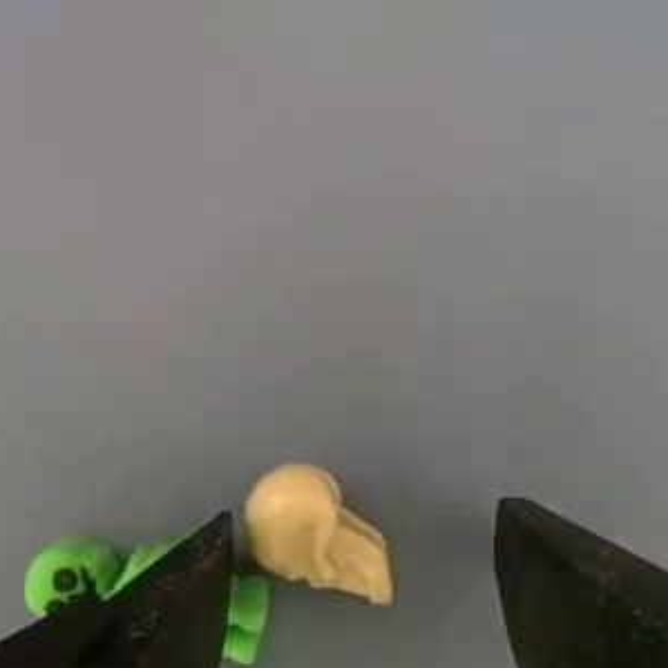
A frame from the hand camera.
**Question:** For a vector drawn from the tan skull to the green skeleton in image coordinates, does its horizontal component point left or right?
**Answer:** left

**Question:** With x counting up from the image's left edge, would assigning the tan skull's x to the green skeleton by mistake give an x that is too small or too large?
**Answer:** too large

